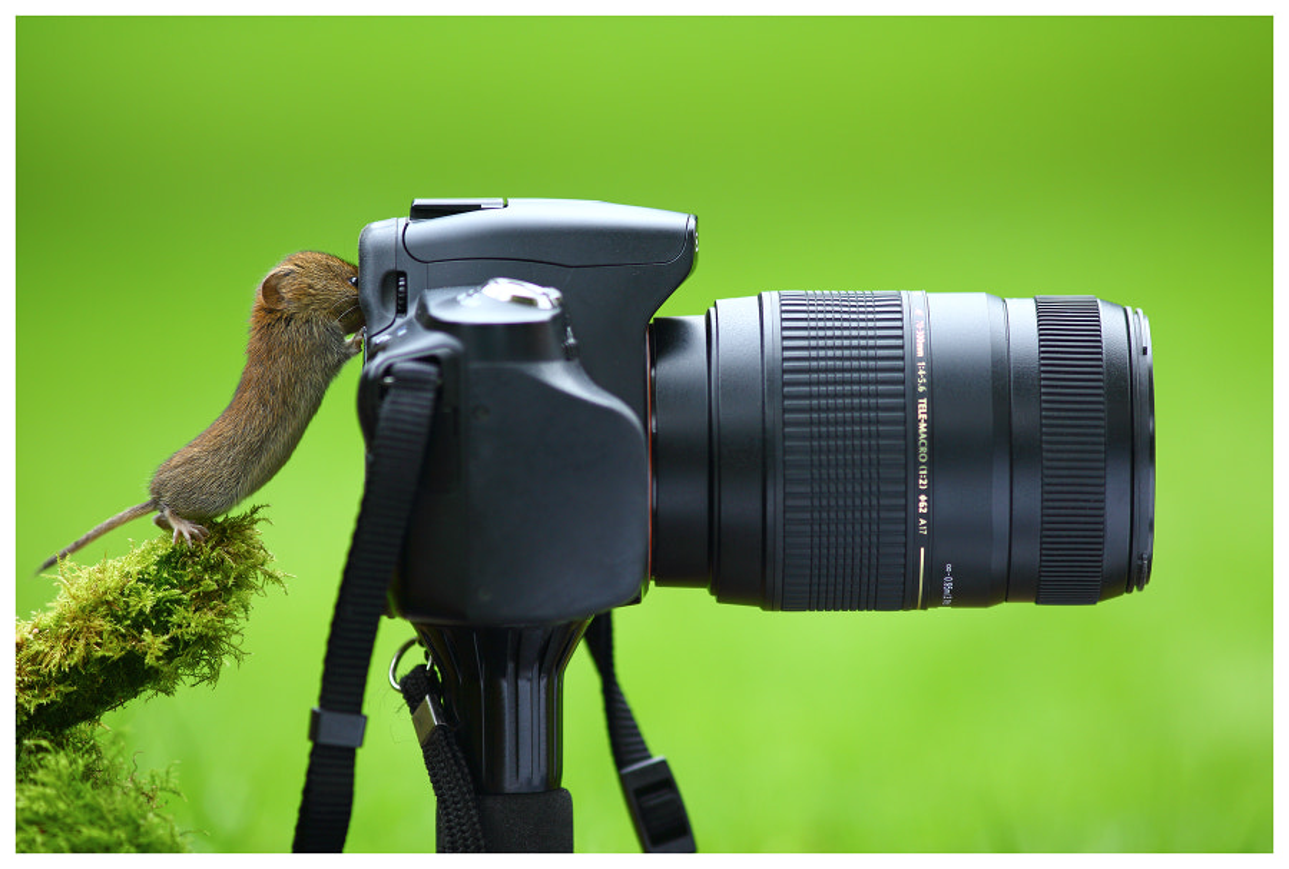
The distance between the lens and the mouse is 45 cm.
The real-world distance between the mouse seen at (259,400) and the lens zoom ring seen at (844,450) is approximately 15 cm.
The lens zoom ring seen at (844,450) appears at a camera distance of 43 cm.
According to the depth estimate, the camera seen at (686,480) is 43 cm from the camera.
